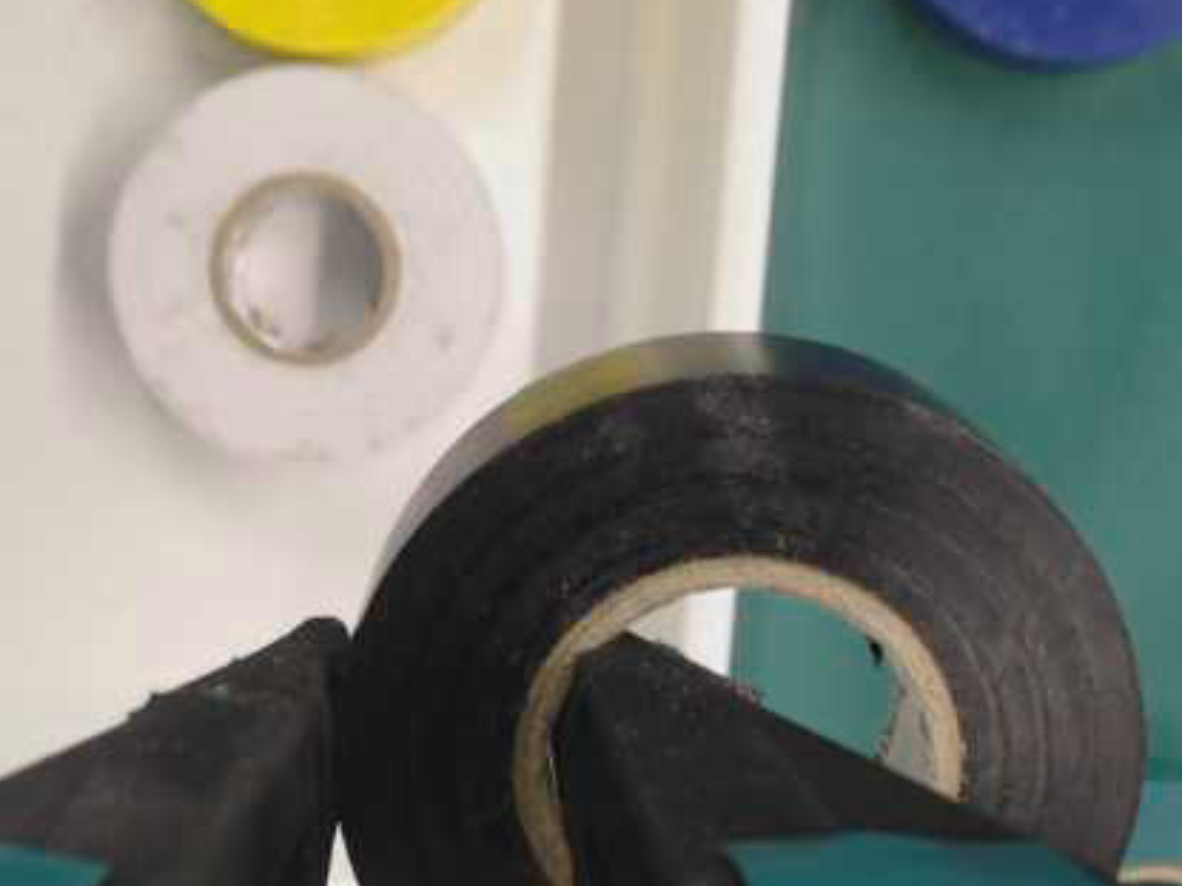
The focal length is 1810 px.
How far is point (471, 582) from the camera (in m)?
0.14
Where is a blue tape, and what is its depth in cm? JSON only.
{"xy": [1055, 1], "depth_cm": 33.7}
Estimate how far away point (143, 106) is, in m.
0.37
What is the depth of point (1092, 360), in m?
0.36
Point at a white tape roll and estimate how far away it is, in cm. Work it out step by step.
Pixel: (306, 229)
Edge pixels: (306, 69), (306, 457)
Apparent size = 457 − 69 = 388 px
Actual size ≈ 7.3 cm
Distance = focal length × actual size ÷ apparent size = 1810 × 7.3 ÷ 388 = 34.1 cm
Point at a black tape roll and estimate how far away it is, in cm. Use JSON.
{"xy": [673, 465], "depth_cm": 13.9}
